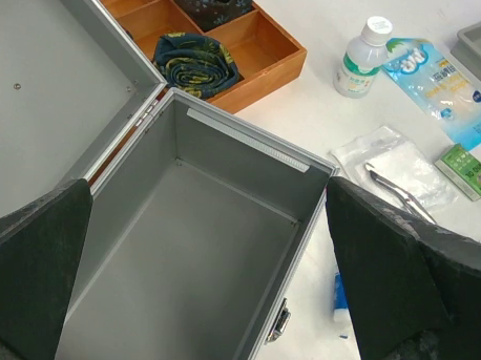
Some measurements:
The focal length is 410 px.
**Question:** The case located at 11,87 stays where it is. Does the printed plastic packet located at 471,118 need to be moved left or right to reach it?
**Answer:** left

**Question:** Is the white bottle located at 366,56 down or up from the printed plastic packet as it appears in the image?
**Answer:** up

**Question:** Seen from the camera, does the case located at 11,87 have to move closer or farther to get over to the white bottle?
**Answer:** farther

**Question:** I need to know whether the white bottle is narrow enough for fingers that open to 4 inches. Is it?
**Answer:** yes

**Question:** For the white bottle, the stationary target, which direction must the printed plastic packet be moved horizontally in the image?
**Answer:** left

**Question:** From where the camera sits, is the case located at 11,87 farther or closer than the printed plastic packet?
**Answer:** closer

